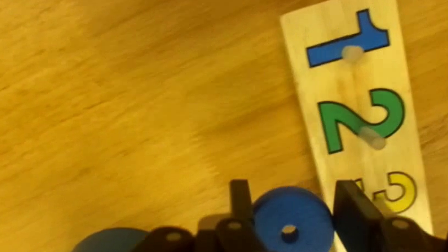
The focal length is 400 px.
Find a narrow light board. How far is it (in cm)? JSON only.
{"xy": [355, 96], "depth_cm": 20.2}
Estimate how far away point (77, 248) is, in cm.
23.2
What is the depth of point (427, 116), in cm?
21.1
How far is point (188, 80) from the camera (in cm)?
20.7
